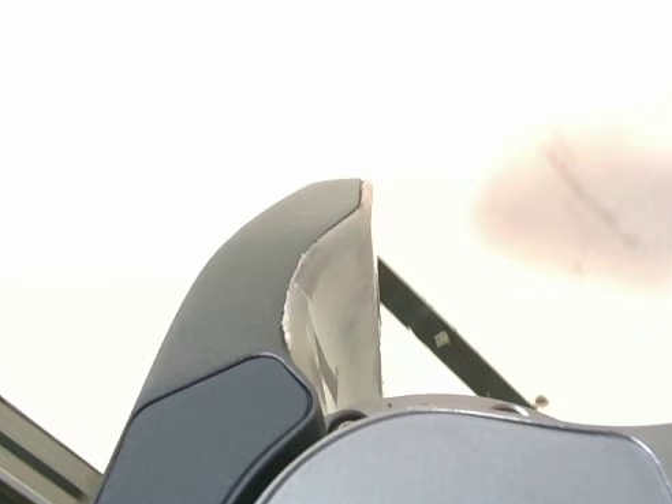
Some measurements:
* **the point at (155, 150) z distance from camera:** 265 mm
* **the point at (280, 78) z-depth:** 231 mm
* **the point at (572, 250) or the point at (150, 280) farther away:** the point at (150, 280)
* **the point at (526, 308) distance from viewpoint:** 256 mm
